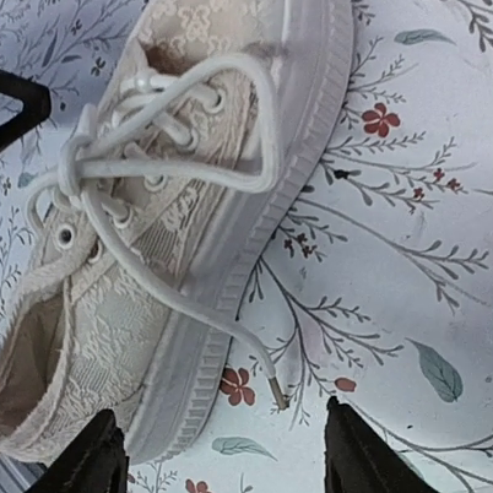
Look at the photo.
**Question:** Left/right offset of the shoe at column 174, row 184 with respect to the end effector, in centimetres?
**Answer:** left: 1.5 cm

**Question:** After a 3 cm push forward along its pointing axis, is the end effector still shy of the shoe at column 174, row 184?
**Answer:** yes

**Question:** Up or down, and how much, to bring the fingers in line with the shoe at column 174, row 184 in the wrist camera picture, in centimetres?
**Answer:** up: 4.0 cm

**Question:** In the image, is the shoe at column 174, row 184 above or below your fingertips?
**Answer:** above

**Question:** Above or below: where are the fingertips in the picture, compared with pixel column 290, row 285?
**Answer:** below

